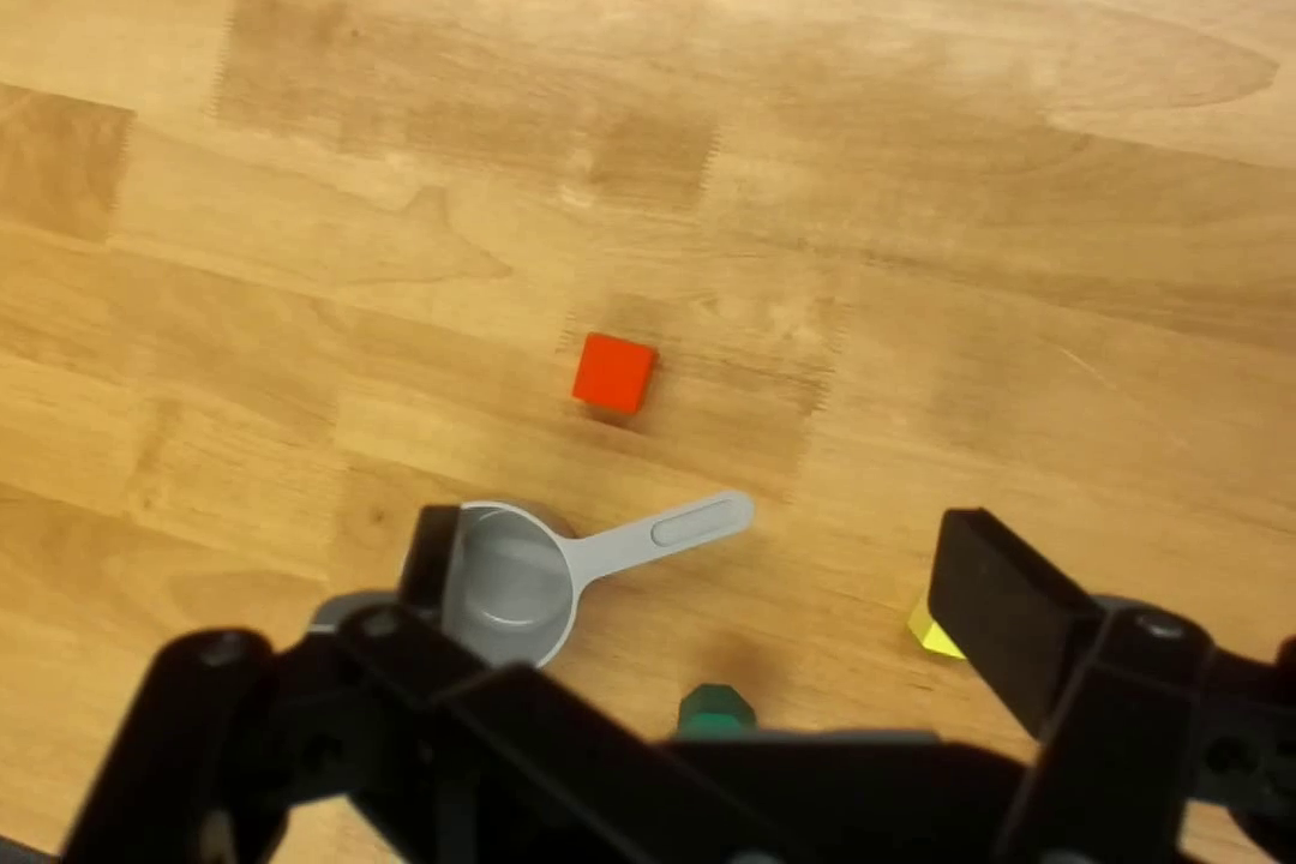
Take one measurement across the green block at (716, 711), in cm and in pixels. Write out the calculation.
True size ≈ 3.8 cm
Opposite edges: (679, 711), (754, 711)
Size in the image = 754 − 679 = 75 px
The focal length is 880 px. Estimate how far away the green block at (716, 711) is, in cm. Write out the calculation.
Distance from the camera = focal length × true size ÷ size in the image = 880 × 3.8 ÷ 75 = 44.6 cm
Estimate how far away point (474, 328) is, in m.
0.46
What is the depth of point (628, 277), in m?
0.44
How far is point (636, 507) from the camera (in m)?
0.45
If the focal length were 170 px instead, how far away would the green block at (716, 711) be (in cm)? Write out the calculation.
Distance from the camera = focal length × true size ÷ size in the image = 170 × 3.8 ÷ 75 = 8.6 cm
